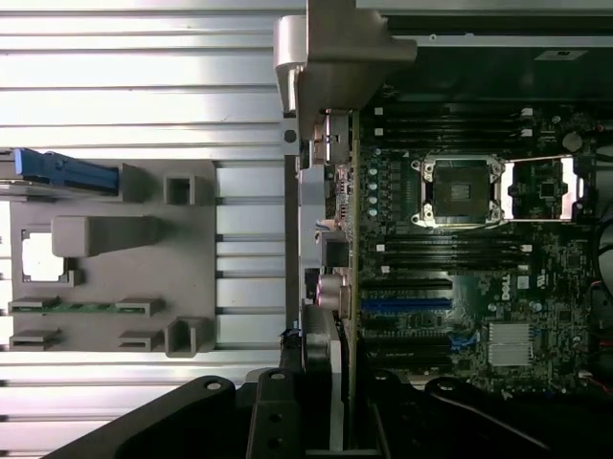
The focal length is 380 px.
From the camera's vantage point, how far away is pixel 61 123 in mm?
403

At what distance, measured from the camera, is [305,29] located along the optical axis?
233mm

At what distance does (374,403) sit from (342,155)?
72 mm

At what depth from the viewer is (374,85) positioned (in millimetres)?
100

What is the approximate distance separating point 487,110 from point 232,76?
0.266m

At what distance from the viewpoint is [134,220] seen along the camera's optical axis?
0.351 metres

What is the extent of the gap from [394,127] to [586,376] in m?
0.328

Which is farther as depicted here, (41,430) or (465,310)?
(41,430)

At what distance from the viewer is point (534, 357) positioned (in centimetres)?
39.1

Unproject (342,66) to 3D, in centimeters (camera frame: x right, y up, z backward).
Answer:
(0.9, 4.0, -8.9)

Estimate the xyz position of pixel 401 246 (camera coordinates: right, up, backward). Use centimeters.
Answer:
(9.8, -1.3, -38.7)

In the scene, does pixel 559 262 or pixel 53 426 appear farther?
pixel 53 426

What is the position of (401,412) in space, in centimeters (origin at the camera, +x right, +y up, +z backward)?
(2.2, -4.2, -8.7)

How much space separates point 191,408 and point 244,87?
14.55 inches

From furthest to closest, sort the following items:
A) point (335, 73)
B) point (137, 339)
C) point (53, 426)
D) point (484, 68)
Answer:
1. point (53, 426)
2. point (137, 339)
3. point (484, 68)
4. point (335, 73)

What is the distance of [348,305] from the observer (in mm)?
131

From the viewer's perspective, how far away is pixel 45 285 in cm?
38.8

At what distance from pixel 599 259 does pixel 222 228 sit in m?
0.403

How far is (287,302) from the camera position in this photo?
39.6 cm

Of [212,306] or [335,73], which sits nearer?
[335,73]

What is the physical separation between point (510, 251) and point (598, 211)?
102 millimetres

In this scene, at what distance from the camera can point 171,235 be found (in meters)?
0.401

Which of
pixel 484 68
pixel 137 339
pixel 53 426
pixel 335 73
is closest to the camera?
pixel 335 73
